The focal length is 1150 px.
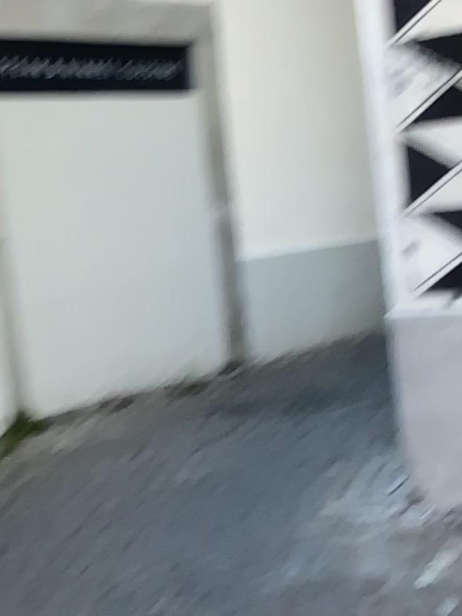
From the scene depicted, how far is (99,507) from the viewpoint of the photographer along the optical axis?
397 cm

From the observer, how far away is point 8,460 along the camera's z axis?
4684 mm

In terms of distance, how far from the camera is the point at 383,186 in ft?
12.2

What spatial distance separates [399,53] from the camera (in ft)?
11.9

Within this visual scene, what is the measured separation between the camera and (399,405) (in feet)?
12.6

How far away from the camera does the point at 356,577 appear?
10.5 feet
